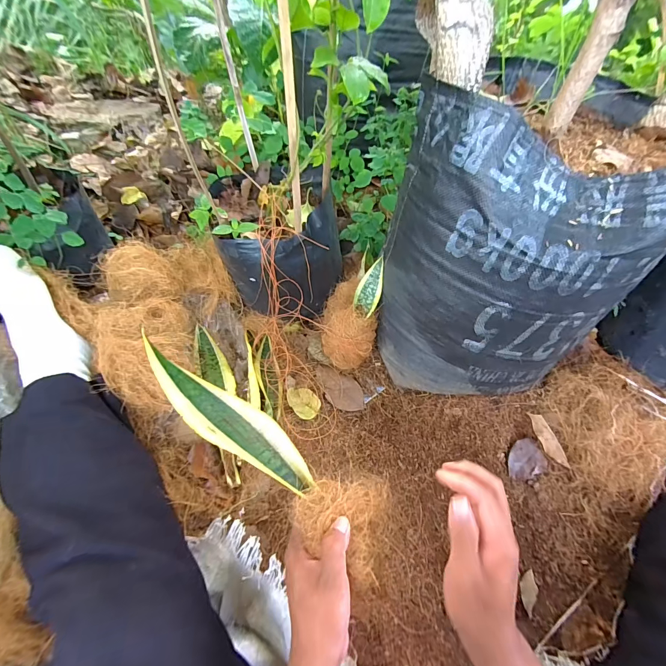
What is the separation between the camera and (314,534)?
332 mm

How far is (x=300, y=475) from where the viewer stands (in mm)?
361

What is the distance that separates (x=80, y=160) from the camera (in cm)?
85.4

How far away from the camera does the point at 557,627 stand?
0.46 meters

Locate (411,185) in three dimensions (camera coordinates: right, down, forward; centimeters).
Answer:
(10.8, -20.3, 46.6)

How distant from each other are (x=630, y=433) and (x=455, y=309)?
0.35 m

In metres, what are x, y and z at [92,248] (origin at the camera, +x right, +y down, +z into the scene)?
(-0.446, -0.157, 0.631)

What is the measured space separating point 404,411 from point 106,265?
57.8cm

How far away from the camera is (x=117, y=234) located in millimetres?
744

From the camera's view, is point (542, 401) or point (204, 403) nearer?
point (204, 403)

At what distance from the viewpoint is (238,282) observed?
61.2 centimetres

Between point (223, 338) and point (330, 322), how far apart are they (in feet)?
0.71

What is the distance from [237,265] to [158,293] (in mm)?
157

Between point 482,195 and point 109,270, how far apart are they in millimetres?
592

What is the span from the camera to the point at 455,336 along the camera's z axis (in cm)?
50.6

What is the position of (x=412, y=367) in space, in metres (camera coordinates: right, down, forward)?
(0.138, 0.060, 0.593)

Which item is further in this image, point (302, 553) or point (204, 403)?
point (204, 403)

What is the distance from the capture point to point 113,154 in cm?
89.2

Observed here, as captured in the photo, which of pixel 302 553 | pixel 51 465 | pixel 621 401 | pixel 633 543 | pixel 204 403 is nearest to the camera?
pixel 302 553

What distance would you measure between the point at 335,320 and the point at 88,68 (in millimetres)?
1349

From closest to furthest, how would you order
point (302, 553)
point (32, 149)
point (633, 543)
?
point (302, 553)
point (633, 543)
point (32, 149)

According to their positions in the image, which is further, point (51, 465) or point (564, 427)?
point (564, 427)

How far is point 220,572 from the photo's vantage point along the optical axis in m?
0.45
